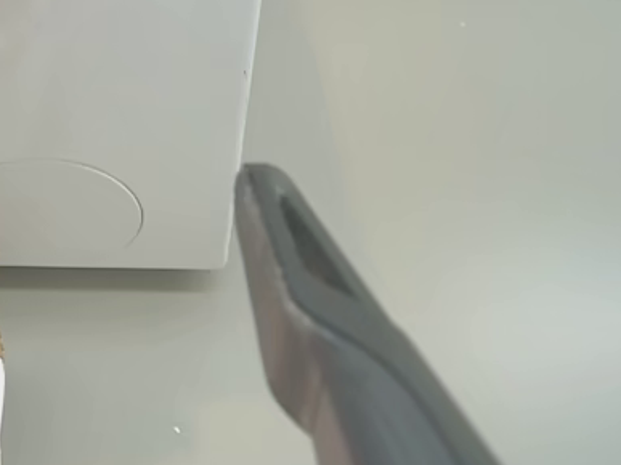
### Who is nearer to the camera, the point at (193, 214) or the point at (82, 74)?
Looking at the point at (193, 214) and the point at (82, 74), the camera sits closer to the point at (82, 74).

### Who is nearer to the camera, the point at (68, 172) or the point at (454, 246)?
Looking at the point at (68, 172) and the point at (454, 246), the camera sits closer to the point at (68, 172).

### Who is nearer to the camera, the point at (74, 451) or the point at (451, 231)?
Looking at the point at (74, 451) and the point at (451, 231), the camera sits closer to the point at (74, 451).

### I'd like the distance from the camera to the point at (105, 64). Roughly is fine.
Looking through the camera, the point at (105, 64) is about 38 cm away.

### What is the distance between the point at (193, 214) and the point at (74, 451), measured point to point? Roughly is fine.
The Euclidean distance from the point at (193, 214) to the point at (74, 451) measures 16 cm.

